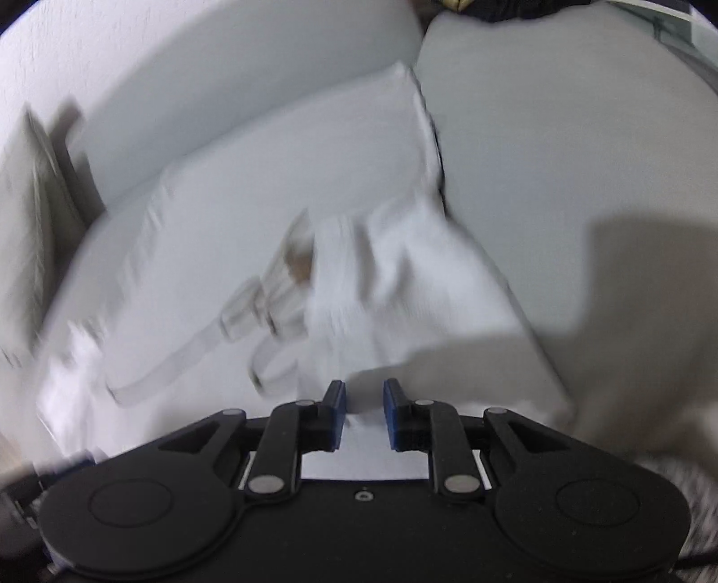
Of the point at (536, 205) and the point at (278, 67), the one nearer the lens is the point at (536, 205).
The range from the camera to the point at (340, 138) is 35.5 centimetres.
The distance from the camera to the point at (572, 217) is 16.1 centimetres.
The estimated distance from the point at (385, 103) to the point at (572, 217) is 31.6 centimetres.
